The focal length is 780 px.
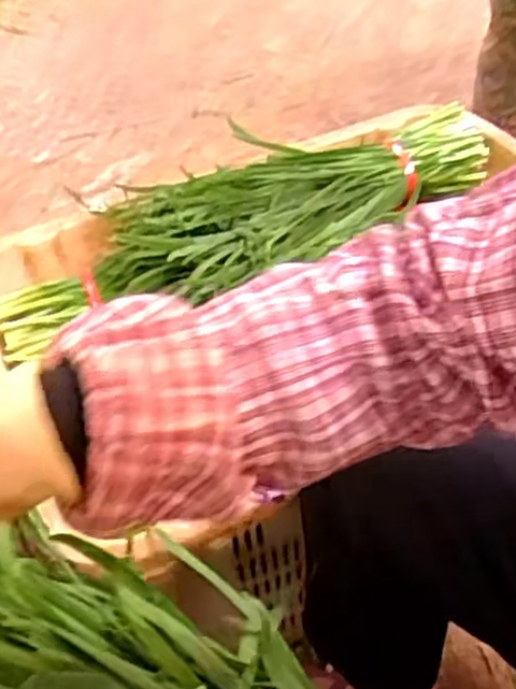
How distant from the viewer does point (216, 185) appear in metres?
0.880

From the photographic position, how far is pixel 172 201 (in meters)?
0.884

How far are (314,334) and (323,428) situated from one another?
0.138 ft

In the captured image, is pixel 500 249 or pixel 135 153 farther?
pixel 135 153

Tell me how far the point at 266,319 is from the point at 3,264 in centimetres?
61.3

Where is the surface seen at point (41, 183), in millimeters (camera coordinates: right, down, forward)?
(-423, -315, 1591)

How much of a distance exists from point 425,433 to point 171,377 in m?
0.131

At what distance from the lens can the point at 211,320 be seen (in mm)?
349

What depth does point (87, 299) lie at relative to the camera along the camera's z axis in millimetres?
897

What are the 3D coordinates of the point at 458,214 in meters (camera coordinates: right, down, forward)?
(0.093, -0.060, 0.359)

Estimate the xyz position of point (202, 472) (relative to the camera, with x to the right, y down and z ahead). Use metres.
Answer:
(-0.023, 0.055, 0.334)

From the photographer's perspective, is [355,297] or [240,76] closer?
[355,297]

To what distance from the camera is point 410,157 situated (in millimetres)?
937

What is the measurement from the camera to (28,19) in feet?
6.871

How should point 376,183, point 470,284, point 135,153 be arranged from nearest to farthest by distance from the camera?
point 470,284 < point 376,183 < point 135,153

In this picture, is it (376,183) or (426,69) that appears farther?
(426,69)

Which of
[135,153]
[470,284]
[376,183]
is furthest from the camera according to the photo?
[135,153]

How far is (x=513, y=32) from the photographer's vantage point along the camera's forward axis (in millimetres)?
1320

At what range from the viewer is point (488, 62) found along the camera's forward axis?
139.6 centimetres

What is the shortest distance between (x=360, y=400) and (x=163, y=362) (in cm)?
9.2

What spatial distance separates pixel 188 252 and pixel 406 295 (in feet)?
1.659

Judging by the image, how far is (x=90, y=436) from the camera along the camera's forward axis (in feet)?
1.029

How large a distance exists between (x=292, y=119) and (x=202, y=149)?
25.5 cm
